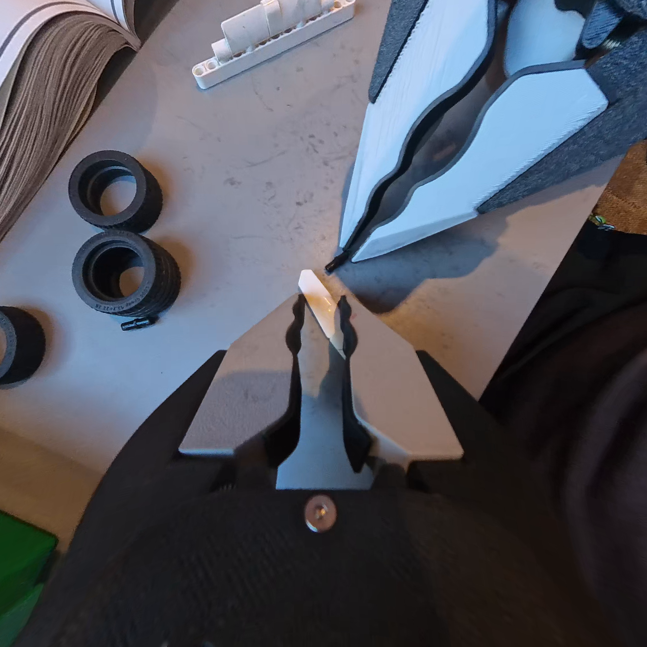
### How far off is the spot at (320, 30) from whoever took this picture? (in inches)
~6.4 inches

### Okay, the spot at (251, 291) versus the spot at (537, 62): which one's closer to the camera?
the spot at (537, 62)

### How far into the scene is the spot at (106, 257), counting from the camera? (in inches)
~5.6 inches

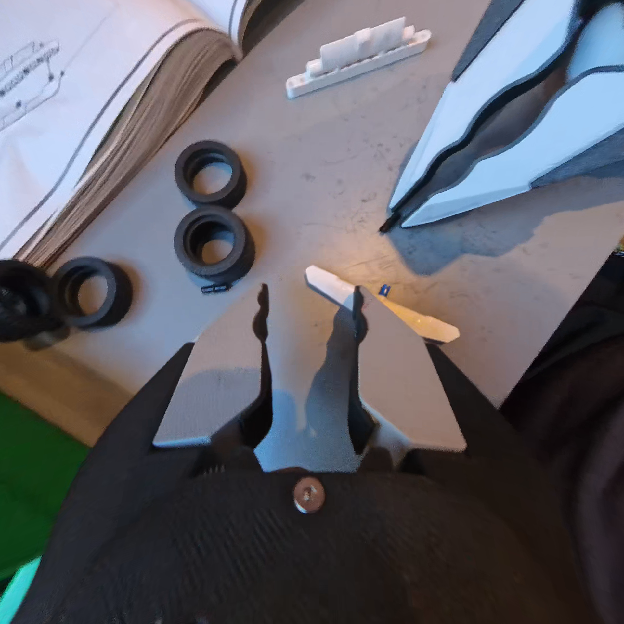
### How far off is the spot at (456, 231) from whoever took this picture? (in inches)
~6.7 inches

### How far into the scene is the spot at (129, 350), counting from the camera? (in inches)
~6.5 inches

